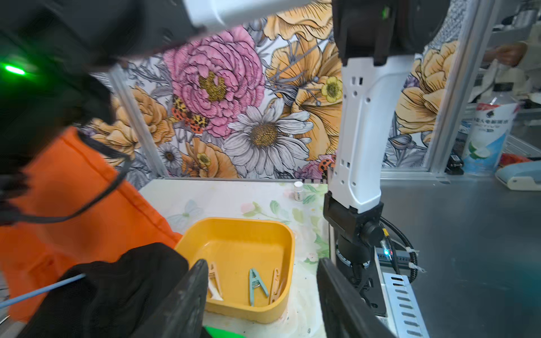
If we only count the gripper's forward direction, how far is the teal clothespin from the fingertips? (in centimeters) 16.6
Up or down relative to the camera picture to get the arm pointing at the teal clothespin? down
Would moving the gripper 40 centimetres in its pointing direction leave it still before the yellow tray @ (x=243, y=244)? no
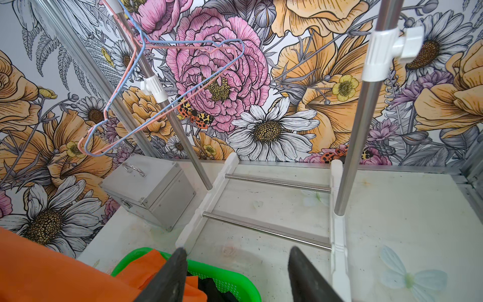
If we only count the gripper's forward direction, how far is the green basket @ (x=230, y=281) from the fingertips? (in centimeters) 14.1
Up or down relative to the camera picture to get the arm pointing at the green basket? down
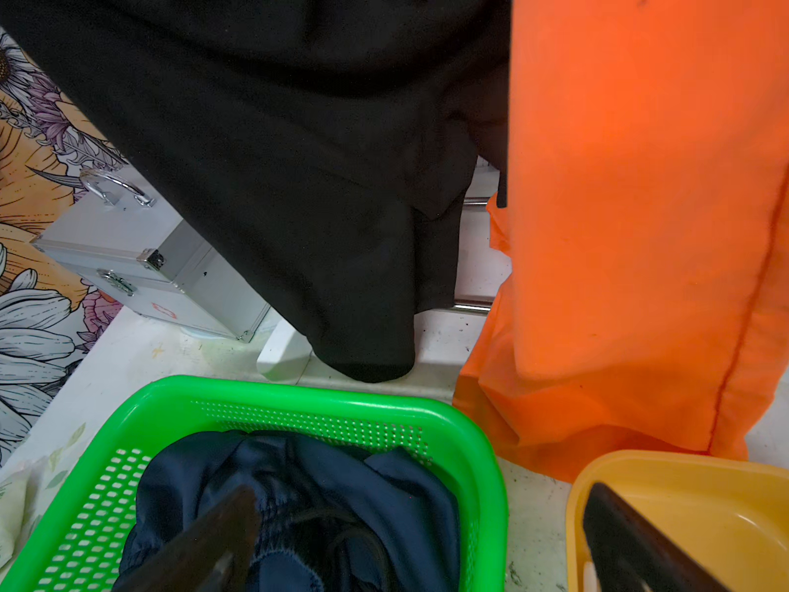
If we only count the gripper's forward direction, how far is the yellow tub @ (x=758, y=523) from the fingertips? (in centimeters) 8.5
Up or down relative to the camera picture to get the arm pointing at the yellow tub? down
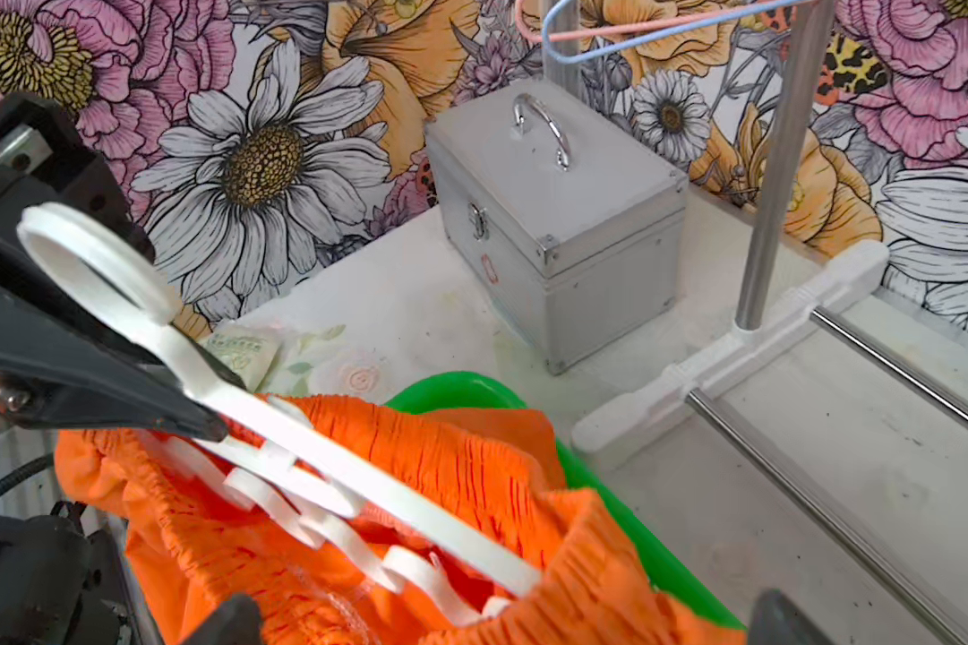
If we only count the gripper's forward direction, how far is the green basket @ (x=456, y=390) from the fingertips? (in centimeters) 34.0
